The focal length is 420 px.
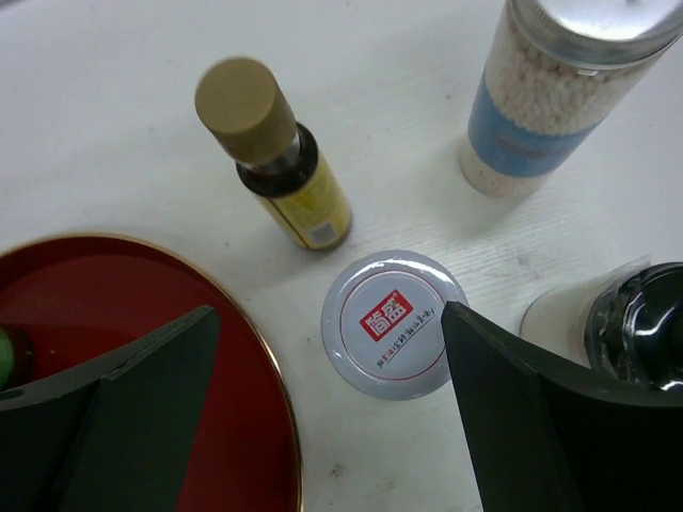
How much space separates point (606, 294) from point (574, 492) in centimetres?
11.4

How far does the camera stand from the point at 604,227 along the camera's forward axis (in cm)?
25.9

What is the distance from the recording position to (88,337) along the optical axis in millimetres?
285

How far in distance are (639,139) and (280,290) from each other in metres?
0.25

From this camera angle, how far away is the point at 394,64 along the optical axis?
0.30 m

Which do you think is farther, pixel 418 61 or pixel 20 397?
pixel 418 61

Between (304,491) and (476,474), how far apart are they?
0.17 metres

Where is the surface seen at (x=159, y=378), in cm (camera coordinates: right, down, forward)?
(-4.5, 2.9, 10.2)

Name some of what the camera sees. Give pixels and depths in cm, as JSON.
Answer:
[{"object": "grey-lidded jar", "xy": [392, 337], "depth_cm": 17.0}]

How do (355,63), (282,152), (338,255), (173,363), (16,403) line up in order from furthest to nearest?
(355,63)
(338,255)
(282,152)
(173,363)
(16,403)

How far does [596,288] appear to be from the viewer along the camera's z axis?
17.4cm

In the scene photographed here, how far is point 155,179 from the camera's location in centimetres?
30.4

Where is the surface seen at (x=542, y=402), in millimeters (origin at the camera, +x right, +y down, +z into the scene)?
(35, 25, 74)

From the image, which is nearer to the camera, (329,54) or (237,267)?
(237,267)

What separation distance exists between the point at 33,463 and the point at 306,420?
0.693ft

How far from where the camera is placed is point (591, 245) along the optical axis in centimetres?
25.8

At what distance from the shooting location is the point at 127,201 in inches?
11.95

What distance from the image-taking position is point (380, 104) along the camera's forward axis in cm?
29.3
